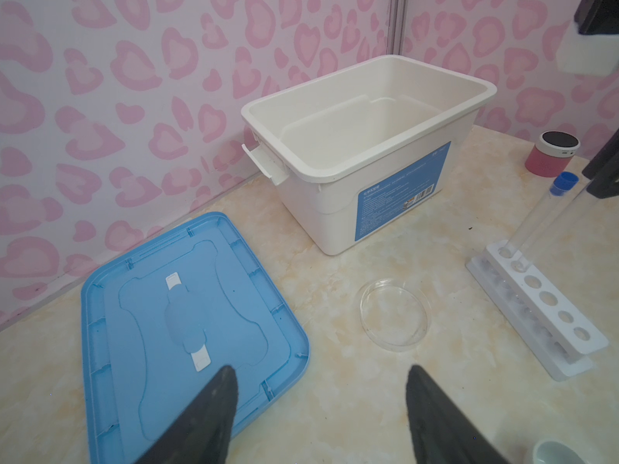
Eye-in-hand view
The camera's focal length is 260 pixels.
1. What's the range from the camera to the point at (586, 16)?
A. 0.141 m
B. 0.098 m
A
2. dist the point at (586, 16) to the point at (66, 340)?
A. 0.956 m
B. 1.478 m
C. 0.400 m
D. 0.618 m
D
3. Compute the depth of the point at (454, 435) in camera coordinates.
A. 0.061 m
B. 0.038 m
A
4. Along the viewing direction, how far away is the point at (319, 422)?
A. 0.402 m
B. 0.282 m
B
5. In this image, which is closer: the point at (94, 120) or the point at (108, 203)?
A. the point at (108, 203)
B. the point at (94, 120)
B
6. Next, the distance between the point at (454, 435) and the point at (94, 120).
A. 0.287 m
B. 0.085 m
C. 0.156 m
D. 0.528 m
D
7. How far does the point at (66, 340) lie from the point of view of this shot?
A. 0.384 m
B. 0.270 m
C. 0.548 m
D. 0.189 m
A
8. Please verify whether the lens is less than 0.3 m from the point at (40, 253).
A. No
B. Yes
A
